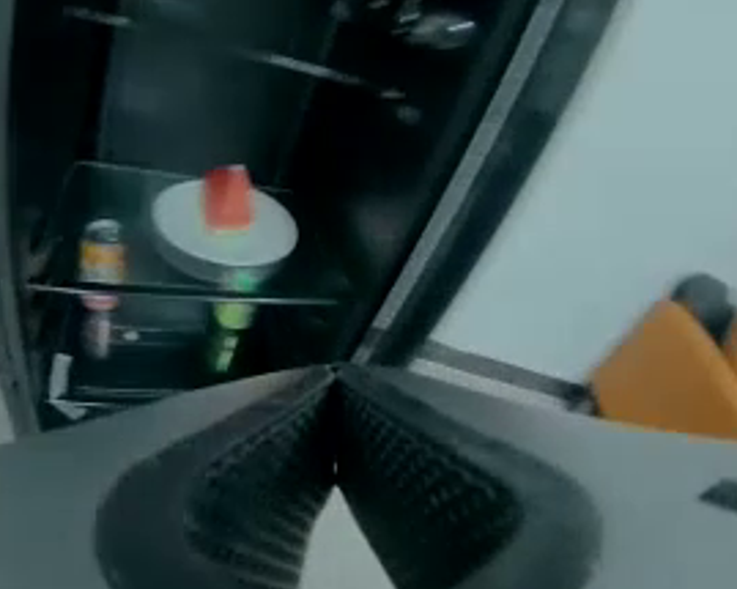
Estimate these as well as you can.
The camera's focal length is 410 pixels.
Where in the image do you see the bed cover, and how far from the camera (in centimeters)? No bed cover in view, so I can't say.
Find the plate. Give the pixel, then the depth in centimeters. (x=226, y=245), 42.4 cm
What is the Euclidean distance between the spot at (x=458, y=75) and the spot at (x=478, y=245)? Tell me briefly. The spot at (x=478, y=245) lies at a distance from the spot at (x=458, y=75) of about 14.3 cm.
